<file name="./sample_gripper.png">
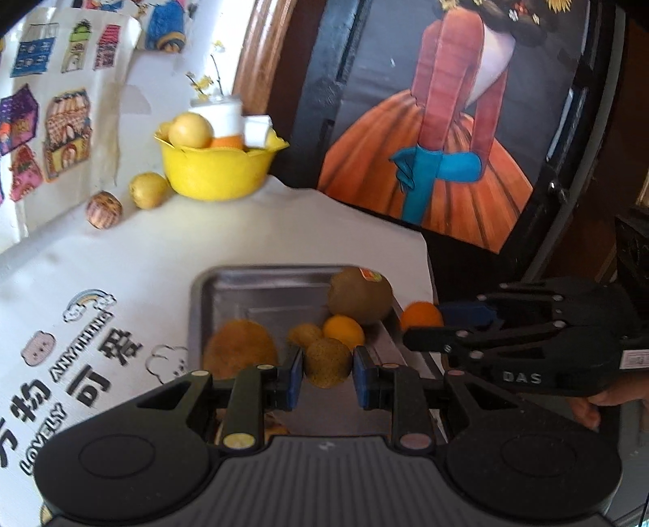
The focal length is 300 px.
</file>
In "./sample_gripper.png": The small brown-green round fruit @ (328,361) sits 5.2 inches from the camera.
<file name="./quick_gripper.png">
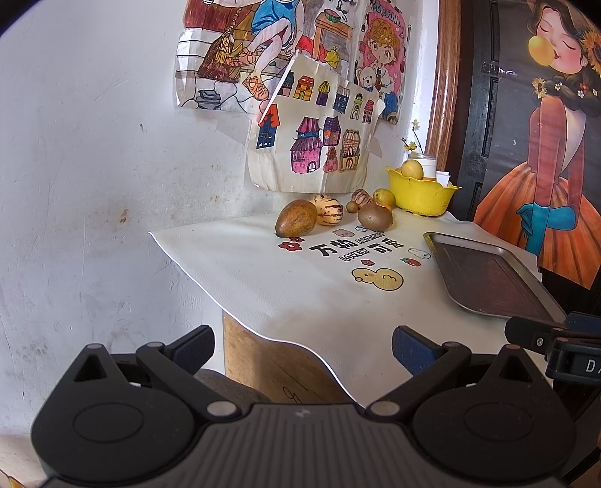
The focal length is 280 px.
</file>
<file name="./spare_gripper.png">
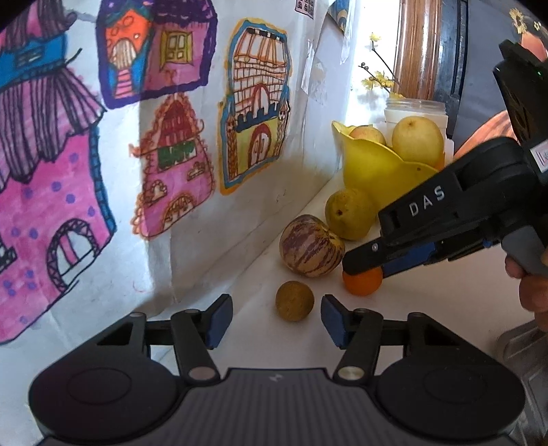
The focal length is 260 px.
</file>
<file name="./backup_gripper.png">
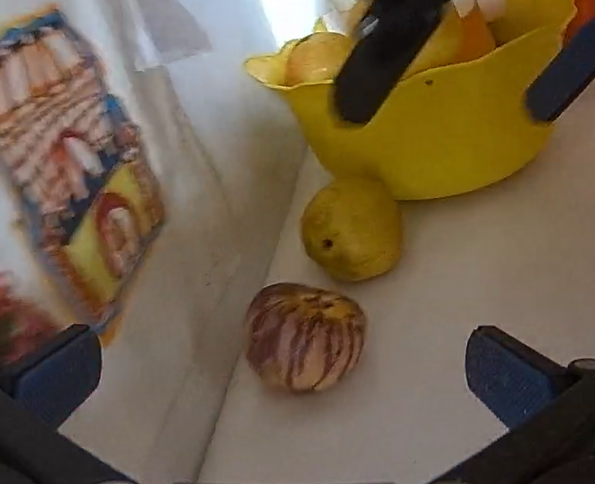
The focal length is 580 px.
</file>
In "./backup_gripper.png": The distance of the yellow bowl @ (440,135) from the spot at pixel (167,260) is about 6.1 inches.
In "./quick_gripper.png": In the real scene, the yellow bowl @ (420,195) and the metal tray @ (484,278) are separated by 13.0 inches, point to point.
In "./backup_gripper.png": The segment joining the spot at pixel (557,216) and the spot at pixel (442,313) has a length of 3.6 inches.
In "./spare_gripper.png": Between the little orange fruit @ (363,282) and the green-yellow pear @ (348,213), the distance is 3.1 inches.
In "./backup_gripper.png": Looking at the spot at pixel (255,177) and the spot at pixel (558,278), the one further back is the spot at pixel (255,177).
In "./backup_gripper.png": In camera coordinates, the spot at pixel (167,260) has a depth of 9.0 inches.
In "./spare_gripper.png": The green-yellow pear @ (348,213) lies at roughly 9.3 inches from the camera.
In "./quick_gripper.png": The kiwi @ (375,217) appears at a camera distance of 19.1 inches.
